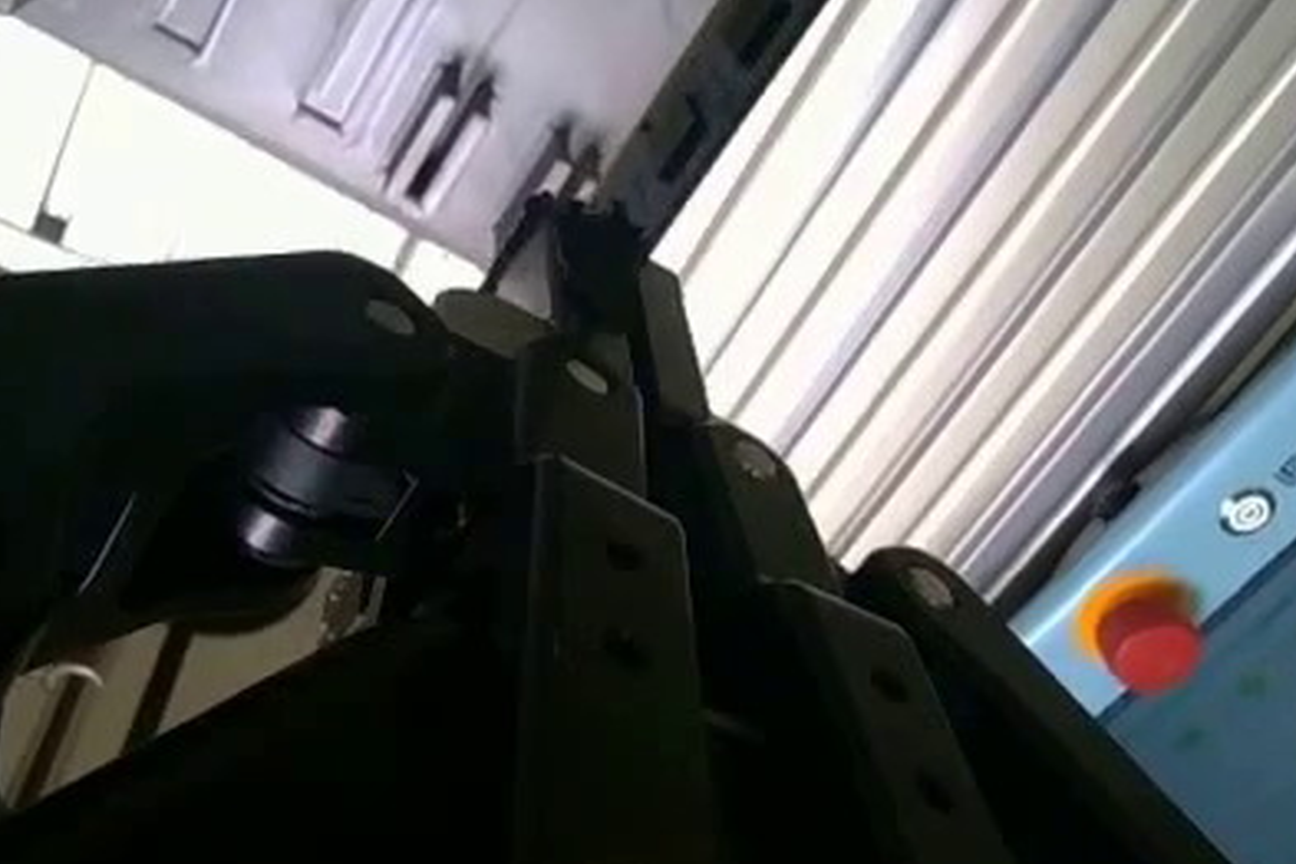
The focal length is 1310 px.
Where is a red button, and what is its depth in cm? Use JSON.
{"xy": [1152, 641], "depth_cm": 39.4}
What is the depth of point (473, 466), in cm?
11.2
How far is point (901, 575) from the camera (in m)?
0.113
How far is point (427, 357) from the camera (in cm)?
10.8
